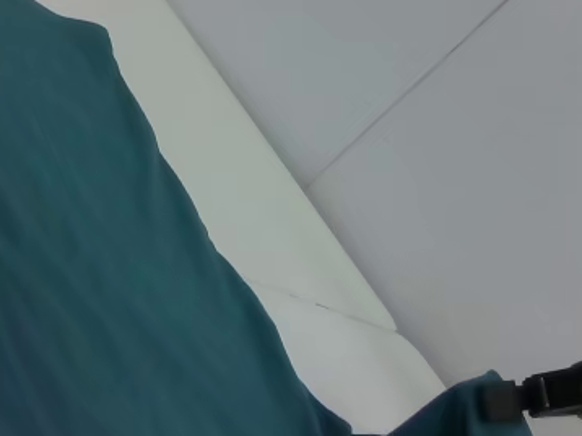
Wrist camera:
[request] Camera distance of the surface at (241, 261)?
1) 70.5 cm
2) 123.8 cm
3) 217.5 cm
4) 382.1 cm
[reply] 1
